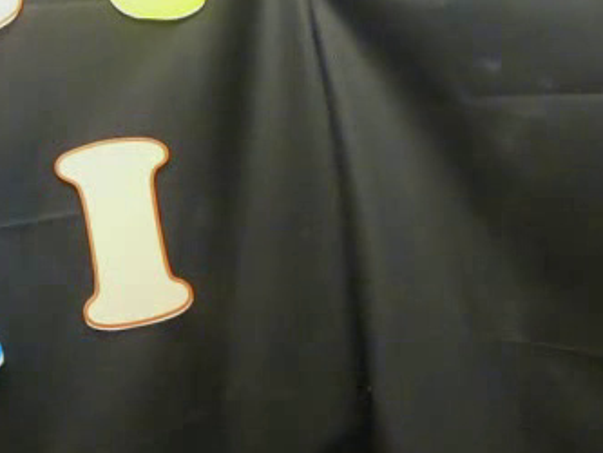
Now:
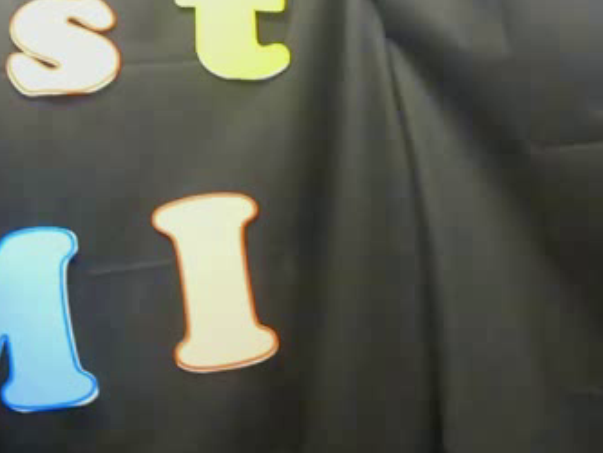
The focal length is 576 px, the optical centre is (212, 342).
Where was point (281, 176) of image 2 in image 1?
[194, 121]
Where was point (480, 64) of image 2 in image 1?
[413, 12]
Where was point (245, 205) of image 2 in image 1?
[155, 151]
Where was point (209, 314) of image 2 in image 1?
[118, 267]
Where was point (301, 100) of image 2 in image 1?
[216, 43]
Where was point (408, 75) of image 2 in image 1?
[331, 20]
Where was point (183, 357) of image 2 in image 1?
[92, 315]
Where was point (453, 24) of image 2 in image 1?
out of view
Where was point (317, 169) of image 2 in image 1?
[232, 113]
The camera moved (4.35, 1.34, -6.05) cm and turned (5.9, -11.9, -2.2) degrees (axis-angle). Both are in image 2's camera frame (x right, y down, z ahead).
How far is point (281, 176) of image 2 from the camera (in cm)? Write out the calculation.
Match in image 1: (194, 121)
Lens distortion: too large to triangulate
Depth ≈ 92.2 cm
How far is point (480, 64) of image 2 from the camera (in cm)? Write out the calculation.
Match in image 1: (413, 12)
Lens distortion: too large to triangulate
Depth ≈ 72.8 cm
